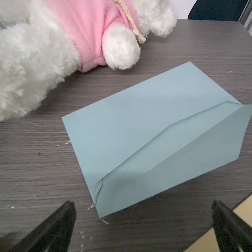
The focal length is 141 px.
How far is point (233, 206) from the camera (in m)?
0.13
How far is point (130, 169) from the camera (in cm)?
14.4
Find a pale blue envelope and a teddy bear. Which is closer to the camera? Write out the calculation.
Pale blue envelope: pixel (137, 113), depth ~ 18.0 cm
Teddy bear: pixel (17, 65), depth ~ 12.0 cm
Comparison: 12.0 < 18.0
Closer: teddy bear
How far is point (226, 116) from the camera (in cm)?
18.5
